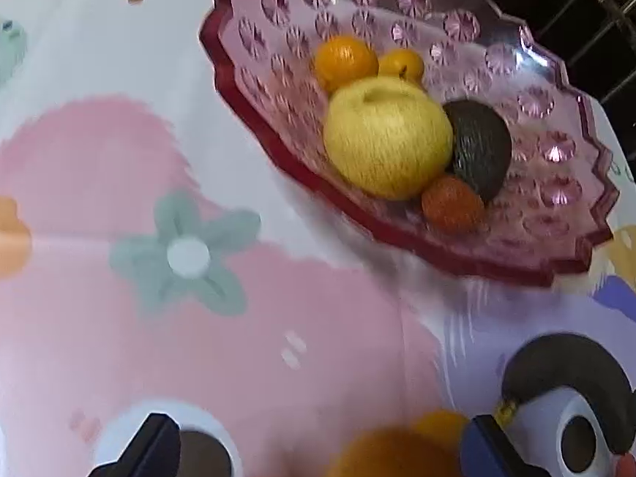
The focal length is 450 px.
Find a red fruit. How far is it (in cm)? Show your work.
Location: (454, 204)
Edges: (424, 190), (481, 223)
Size in the image = sqrt((481 - 424)^2 + (223 - 190)^2) = 66 px
True size ≈ 3.3 cm
Depth = focal length * true size / size in the image = 450 * 3.3 / 66 = 22.5 cm
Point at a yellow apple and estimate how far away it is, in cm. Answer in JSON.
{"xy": [386, 134], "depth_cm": 19.6}
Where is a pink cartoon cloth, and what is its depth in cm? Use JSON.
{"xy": [97, 321], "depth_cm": 19.2}
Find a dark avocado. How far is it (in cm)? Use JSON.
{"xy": [481, 148], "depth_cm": 22.9}
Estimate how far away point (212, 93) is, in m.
0.250
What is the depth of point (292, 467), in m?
0.199
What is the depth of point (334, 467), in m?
0.164
